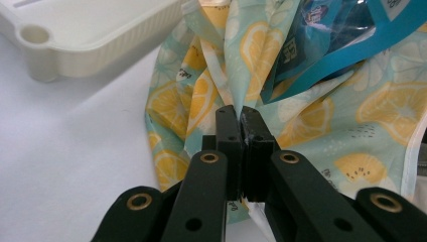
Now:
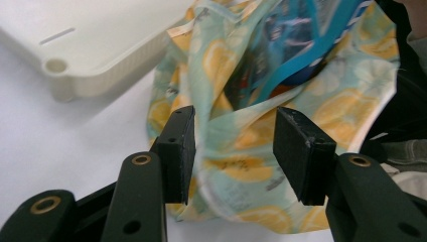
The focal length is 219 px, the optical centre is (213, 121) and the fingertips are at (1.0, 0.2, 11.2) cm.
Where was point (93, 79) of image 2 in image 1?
[83, 55]
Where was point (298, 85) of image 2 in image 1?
[334, 77]
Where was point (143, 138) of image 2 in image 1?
[141, 131]
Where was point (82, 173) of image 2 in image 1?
[66, 172]
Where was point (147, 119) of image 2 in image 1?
[146, 109]
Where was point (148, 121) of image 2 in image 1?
[147, 112]
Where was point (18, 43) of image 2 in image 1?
out of view
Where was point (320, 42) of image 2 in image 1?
[388, 29]
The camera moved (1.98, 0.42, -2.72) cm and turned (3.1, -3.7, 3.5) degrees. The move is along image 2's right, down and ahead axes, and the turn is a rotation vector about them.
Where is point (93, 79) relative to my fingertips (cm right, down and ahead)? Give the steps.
In image 1: (83, 55)
Lens distortion: small
With the camera's turn undone = (83, 55) rotated by (-3.1, 3.7, -3.5) degrees = (100, 77)
Parallax in x = 100 - 93 = 7 px, too small to triangulate
Estimated depth ≈ 16.6 cm
Right of the camera = (x - centre x) · depth / focal length = (93 - 213) · 16.6 / 219 = -9.1 cm
Down from the camera = (y - centre y) · depth / focal length = (79 - 121) · 16.6 / 219 = -3.2 cm
From the fingertips = (right, down, depth) - fingertips = (-9.1, -3.2, 16.6) - (1.0, 0.2, 11.2) = (-10.1, -3.4, 5.4) cm
Between the fingers? no
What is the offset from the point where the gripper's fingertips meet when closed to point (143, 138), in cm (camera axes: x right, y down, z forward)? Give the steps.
In image 1: (141, 131)
Lens distortion: small
With the camera's turn undone = (141, 131) rotated by (-3.1, 3.7, -3.5) degrees = (157, 147)
Parallax in x = 157 - 143 = 14 px
Pixels from centre = 157 - 213 = -56 px
Depth = (focal length · move right - pixels from centre · move ahead) / parallax = (219 · 1.98 - (-56) · (-2.72)) / 14 = (433.62 - 152.32) / 14 = 281.3 / 14 = 20.1 cm
Right of the camera = (x - centre x) · depth / focal length = (143 - 213) · 20.1 / 219 = -6.4 cm
Down from the camera = (y - centre y) · depth / focal length = (138 - 121) · 20.1 / 219 = 1.6 cm
From the fingertips = (right, down, depth) - fingertips = (-6.4, 1.6, 20.1) - (1.0, 0.2, 11.2) = (-7.4, 1.4, 8.9) cm
Between the fingers? no
